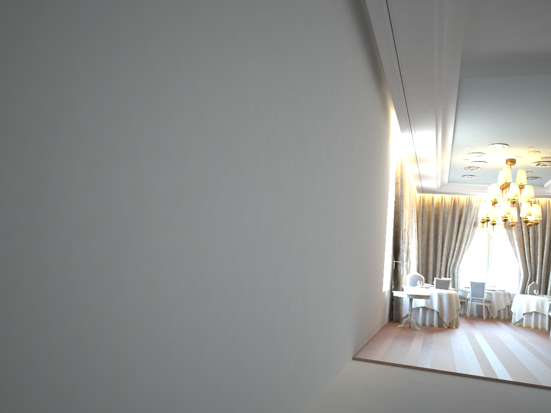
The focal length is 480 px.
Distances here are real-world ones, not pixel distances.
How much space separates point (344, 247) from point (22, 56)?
4.75 meters

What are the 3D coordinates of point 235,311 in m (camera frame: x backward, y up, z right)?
(-2.71, -0.60, -0.22)

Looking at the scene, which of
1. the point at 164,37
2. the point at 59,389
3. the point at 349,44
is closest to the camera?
the point at 59,389

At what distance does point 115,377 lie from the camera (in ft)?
5.61

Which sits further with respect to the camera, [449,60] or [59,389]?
[449,60]

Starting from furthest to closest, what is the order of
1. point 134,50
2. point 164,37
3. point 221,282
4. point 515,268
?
point 515,268 → point 221,282 → point 164,37 → point 134,50

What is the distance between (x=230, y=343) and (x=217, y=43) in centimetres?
160

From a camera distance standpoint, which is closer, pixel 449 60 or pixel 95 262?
pixel 95 262

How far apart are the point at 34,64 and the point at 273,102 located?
76.8 inches

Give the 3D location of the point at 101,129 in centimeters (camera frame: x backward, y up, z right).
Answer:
(-158, 25, -57)

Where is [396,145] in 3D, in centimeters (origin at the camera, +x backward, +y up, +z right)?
(-1139, 146, 290)

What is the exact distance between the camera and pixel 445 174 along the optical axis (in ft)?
48.2

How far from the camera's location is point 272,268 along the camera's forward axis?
3.27 m

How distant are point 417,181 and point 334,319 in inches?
420

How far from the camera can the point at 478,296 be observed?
1433 cm

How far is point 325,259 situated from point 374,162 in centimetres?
348

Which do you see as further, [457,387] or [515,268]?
[515,268]

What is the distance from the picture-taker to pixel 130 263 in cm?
176

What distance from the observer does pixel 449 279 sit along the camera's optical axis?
1311cm

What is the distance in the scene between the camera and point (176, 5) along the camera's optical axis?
1972mm

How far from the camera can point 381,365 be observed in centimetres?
647

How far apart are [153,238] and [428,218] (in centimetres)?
1672

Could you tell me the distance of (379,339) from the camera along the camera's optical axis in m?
8.46
